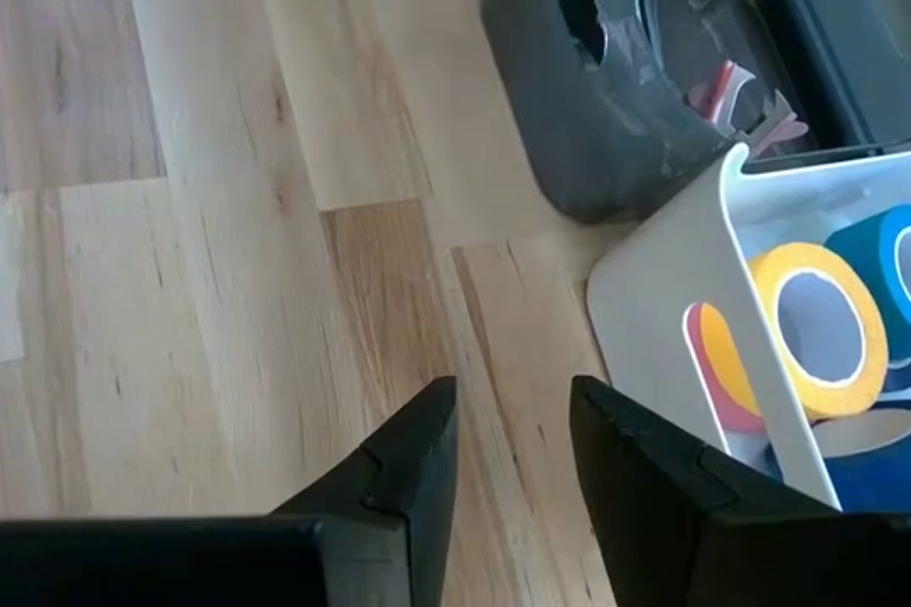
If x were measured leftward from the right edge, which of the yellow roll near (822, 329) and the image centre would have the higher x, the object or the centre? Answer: the centre
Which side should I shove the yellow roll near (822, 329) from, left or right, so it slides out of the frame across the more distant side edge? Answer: right
